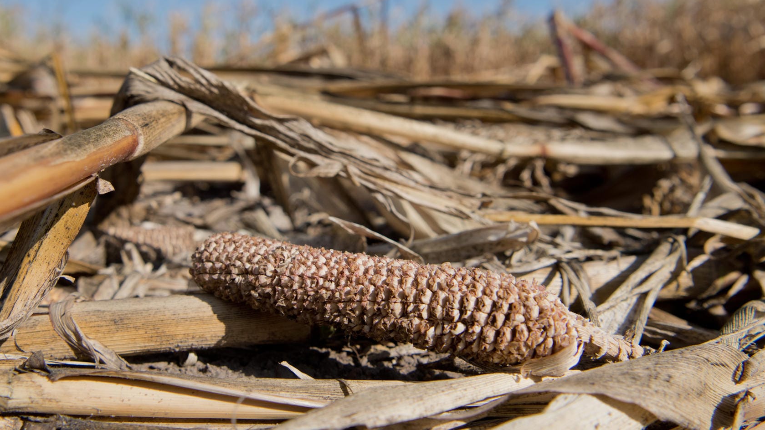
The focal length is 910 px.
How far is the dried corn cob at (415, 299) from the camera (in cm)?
35.0
